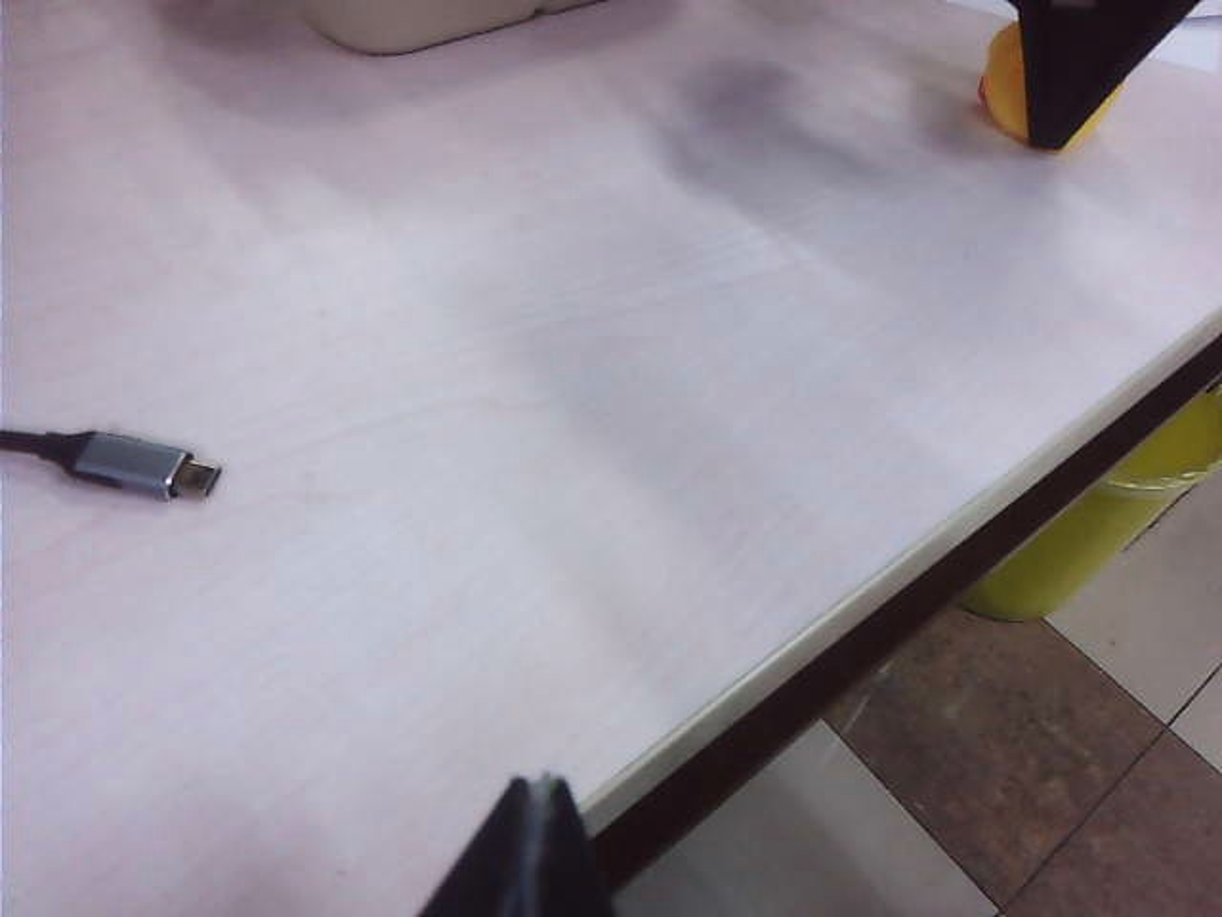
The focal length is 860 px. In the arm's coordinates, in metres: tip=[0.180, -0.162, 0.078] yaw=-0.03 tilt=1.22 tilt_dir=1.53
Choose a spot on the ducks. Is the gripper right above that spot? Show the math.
Ducks: pixel (999, 86)
Where the gripper would land: below the image
Gap right in the image ~ 0.129 m
Gap up in the image ~ 0.249 m
Image right, in the arm's axes = (cos(yaw), sin(yaw)) = (cos(-0.03), sin(-0.03)) = (1.000, -0.030)
Image up, in the arm's axes = (-sin(yaw), cos(yaw)) = (0.030, 1.000)
Move = gap right * image right + gap up * image up = 0.129 * (1.000, -0.030) + 0.249 * (0.030, 1.000) = (0.136, 0.245) m
Goal = tip + move = (0.180, -0.162) + (0.136, 0.245) = (0.316, 0.083) m
Distance to move = sqrt(0.136**2 + 0.245**2) = 0.280 m
Lined up (within 0.02 m)? 0.280 >= 0.02, so no
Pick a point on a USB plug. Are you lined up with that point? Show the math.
USB plug: pixel (144, 467)
Where the gripper would land: below the image
Gap right in the image ~ -0.093 m
Gap up in the image ~ 0.085 m
Image right, in the arm's axes = (cos(yaw), sin(yaw)) = (cos(-0.03), sin(-0.03)) = (1.000, -0.030)
Image up, in the arm's axes = (-sin(yaw), cos(yaw)) = (0.030, 1.000)
Move = gap right * image right + gap up * image up = -0.093 * (1.000, -0.030) + 0.085 * (0.030, 1.000) = (-0.090, 0.088) m
Goal = tip + move = (0.180, -0.162) + (-0.090, 0.088) = (0.090, -0.074) m
Distance to move = sqrt((-0.090)**2 + 0.088**2) = 0.126 m
Lined up (within 0.02 m)? 0.126 >= 0.02, so no
